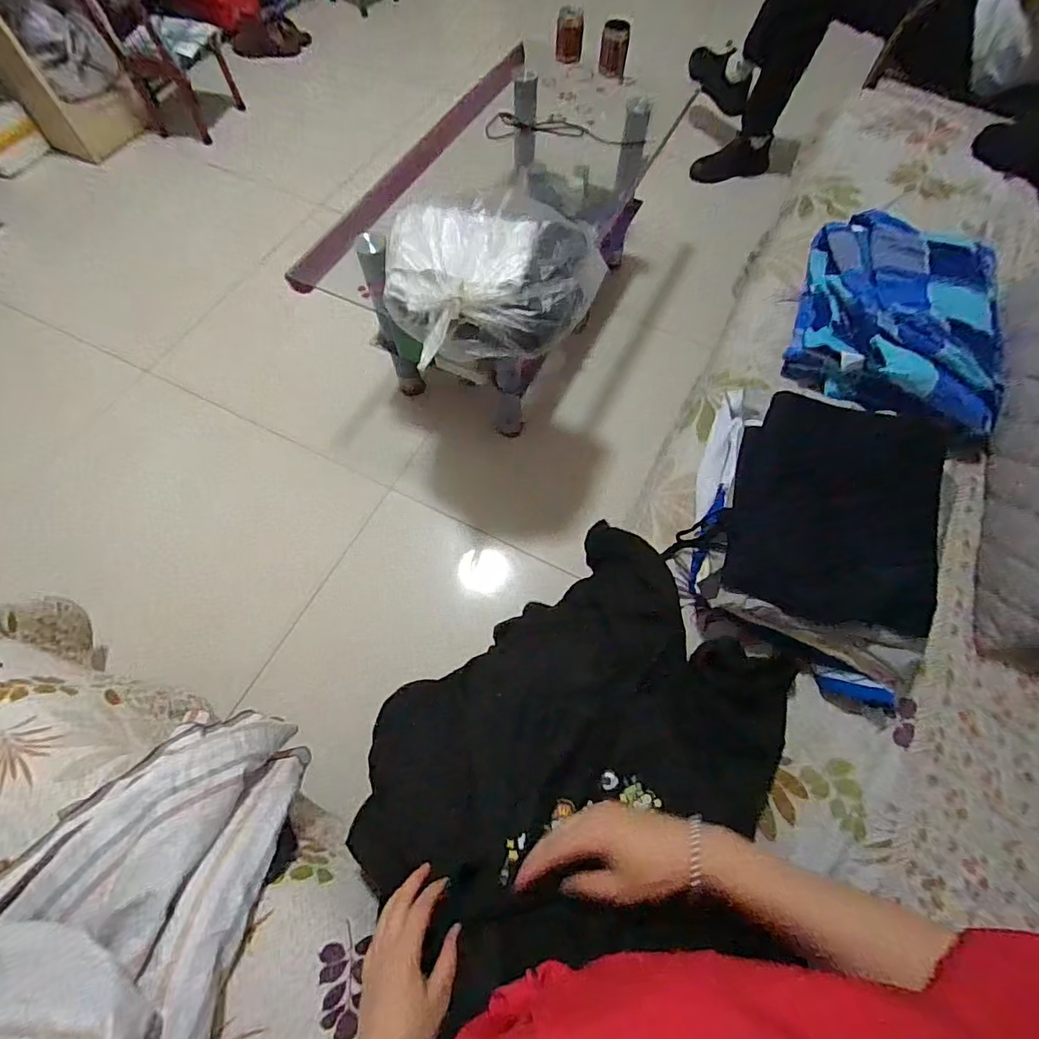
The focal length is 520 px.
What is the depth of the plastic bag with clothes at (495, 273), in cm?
90.8
